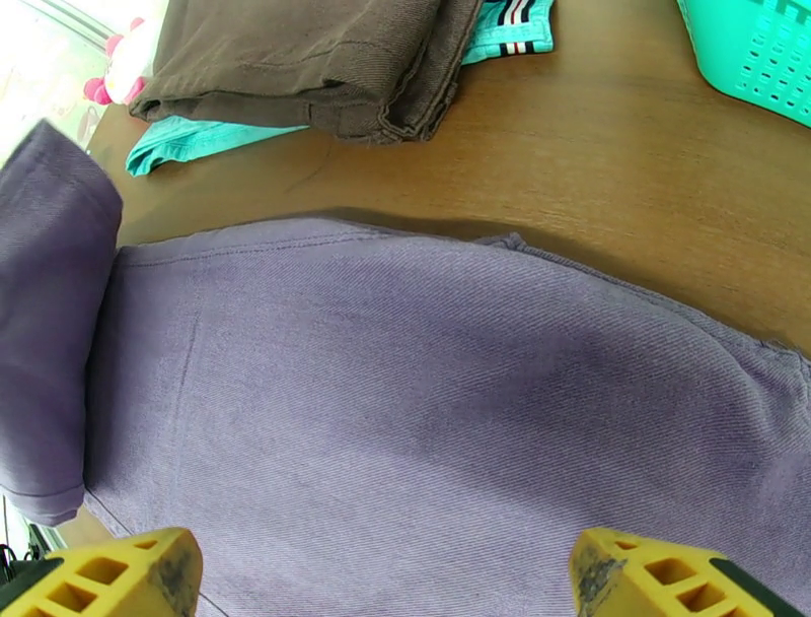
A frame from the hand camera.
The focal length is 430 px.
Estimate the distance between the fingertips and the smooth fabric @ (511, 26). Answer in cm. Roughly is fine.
23 centimetres
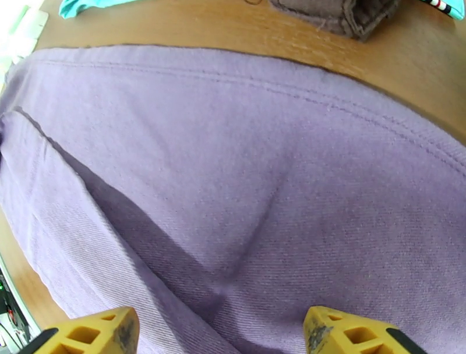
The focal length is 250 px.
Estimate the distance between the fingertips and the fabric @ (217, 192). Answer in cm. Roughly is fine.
6 centimetres
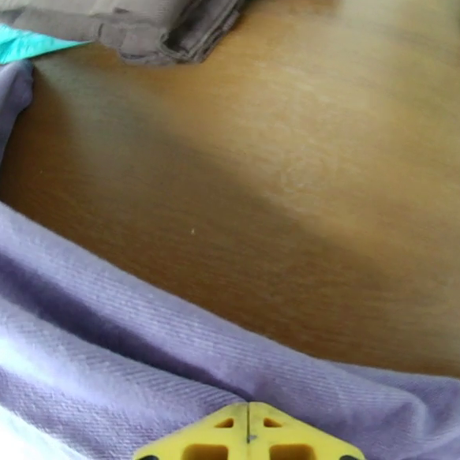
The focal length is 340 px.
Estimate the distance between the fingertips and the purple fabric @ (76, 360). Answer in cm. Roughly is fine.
6 centimetres
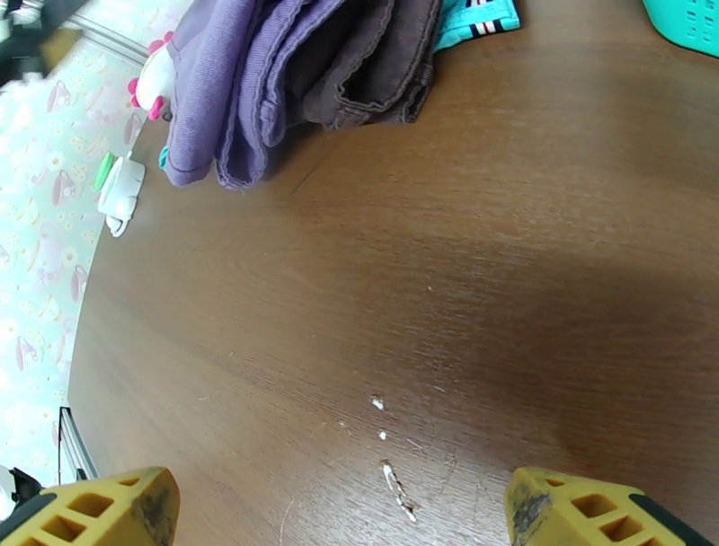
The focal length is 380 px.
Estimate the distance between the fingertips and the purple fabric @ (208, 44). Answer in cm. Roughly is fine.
22 centimetres
